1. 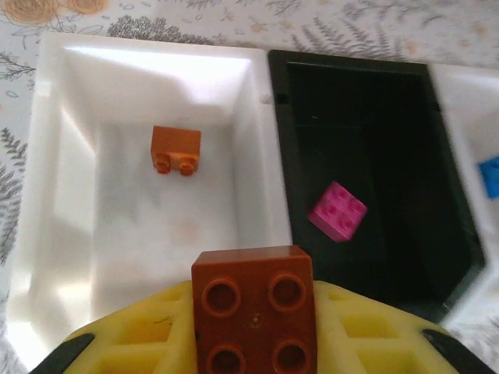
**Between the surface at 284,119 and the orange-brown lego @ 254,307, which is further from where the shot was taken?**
The surface at 284,119 is farther.

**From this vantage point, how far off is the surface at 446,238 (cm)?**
The depth is 19.8 centimeters.

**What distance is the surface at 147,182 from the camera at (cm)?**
Roughly 22.0 centimeters from the viewpoint.

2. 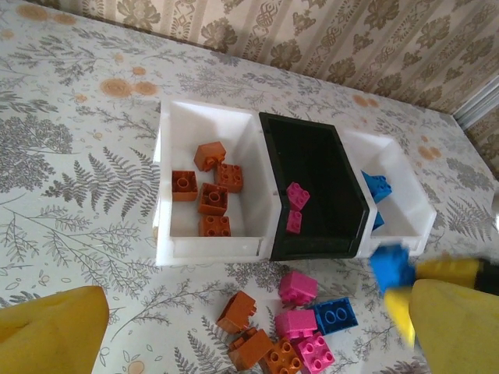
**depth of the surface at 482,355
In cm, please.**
That's 6.6 centimeters.

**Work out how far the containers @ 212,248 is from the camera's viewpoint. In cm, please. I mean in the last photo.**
Roughly 30.5 centimeters.

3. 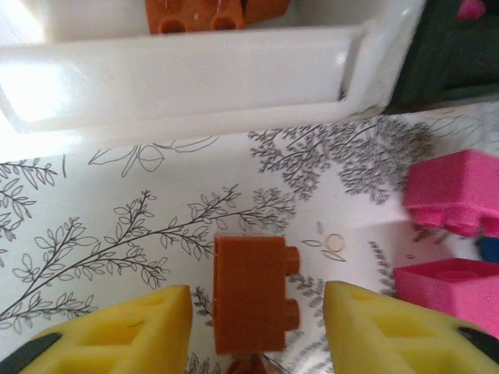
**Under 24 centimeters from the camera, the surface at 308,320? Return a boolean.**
true

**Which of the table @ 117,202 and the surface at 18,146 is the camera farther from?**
The table @ 117,202, I'd say.

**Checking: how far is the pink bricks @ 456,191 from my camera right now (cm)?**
I'd estimate 10.1 centimeters.

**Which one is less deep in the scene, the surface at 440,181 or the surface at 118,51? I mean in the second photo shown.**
The surface at 118,51 sits closer.

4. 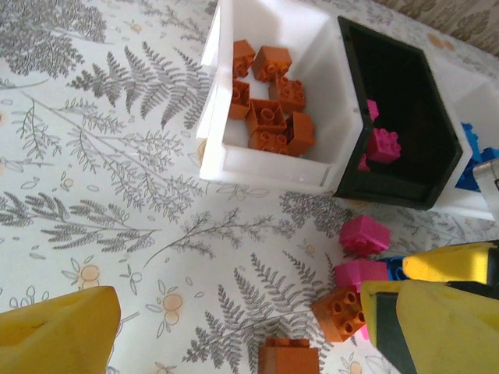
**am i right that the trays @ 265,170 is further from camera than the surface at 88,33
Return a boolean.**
false

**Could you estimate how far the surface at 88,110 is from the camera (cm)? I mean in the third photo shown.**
Around 7.6 centimeters.

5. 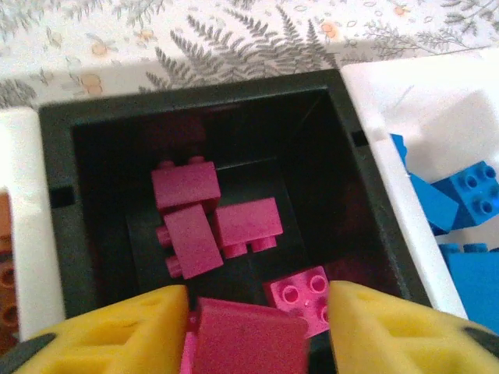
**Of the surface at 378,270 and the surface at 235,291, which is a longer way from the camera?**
The surface at 235,291 is deeper.

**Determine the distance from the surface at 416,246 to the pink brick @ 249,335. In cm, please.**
Roughly 7.4 centimeters in a straight line.

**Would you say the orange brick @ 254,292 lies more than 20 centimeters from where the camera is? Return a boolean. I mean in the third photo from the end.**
false

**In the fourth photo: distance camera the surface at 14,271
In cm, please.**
Depth: 18.4 centimeters.

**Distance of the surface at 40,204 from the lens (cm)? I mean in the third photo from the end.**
10.6 centimeters or so.

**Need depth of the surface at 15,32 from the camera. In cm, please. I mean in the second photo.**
Its depth is about 41.7 centimeters.

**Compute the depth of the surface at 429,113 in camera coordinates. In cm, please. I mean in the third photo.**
13.5 centimeters.

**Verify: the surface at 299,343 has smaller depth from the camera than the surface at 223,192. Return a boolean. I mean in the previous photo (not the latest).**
true

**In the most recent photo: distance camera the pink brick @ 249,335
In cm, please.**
That's 8.7 centimeters.

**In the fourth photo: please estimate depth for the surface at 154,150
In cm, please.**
The camera is 25.4 centimeters from the surface at 154,150.

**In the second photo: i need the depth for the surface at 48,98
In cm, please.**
It's 37.7 centimeters away.

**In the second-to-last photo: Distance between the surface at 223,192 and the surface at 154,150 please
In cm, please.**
Around 6.8 centimeters.

